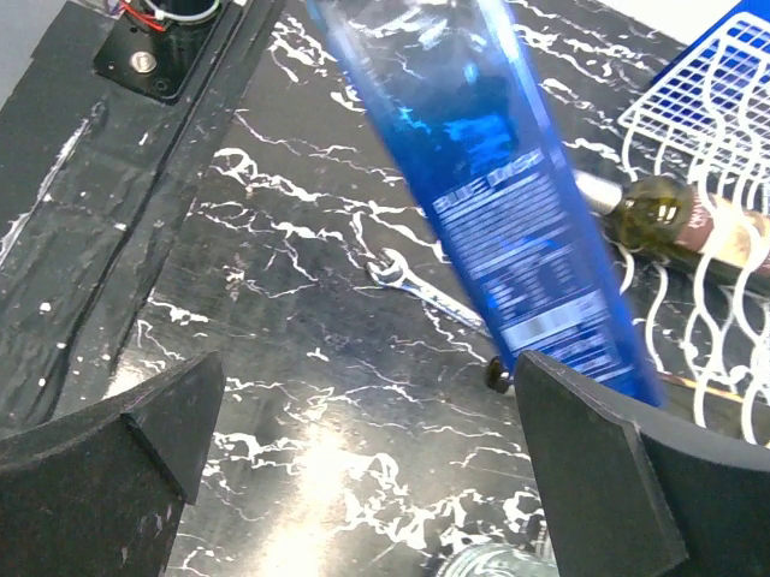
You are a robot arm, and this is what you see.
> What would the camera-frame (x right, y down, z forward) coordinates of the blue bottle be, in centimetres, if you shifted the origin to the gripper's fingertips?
(2.1, -10.3, 3.2)
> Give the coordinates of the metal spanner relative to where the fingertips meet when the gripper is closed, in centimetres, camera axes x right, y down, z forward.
(1.5, -3.6, 28.7)
